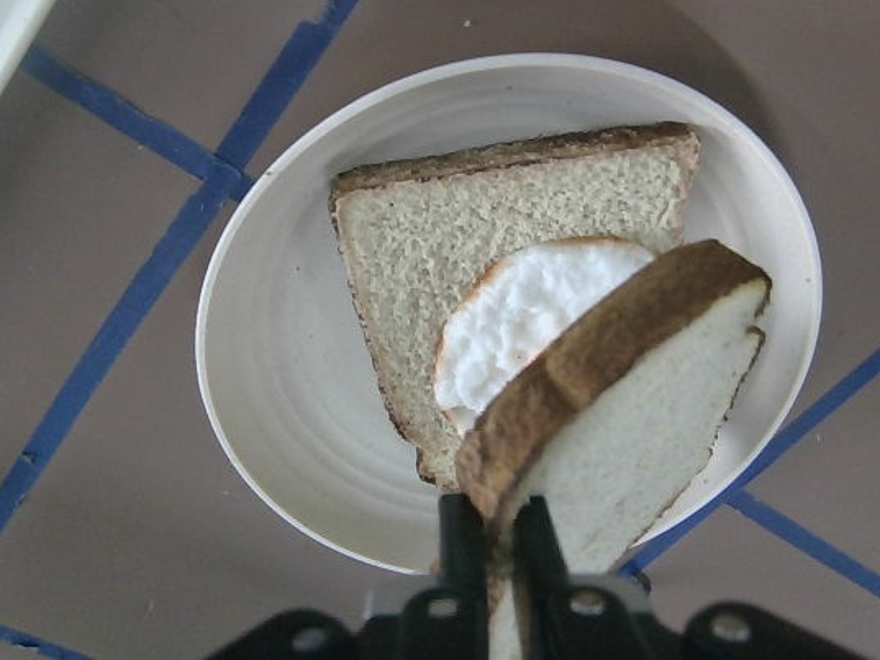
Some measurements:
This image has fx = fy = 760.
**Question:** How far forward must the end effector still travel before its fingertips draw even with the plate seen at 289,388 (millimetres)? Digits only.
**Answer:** 102

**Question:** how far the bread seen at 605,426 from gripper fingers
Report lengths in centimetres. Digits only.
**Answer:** 3.5

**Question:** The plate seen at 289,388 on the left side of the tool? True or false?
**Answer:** True

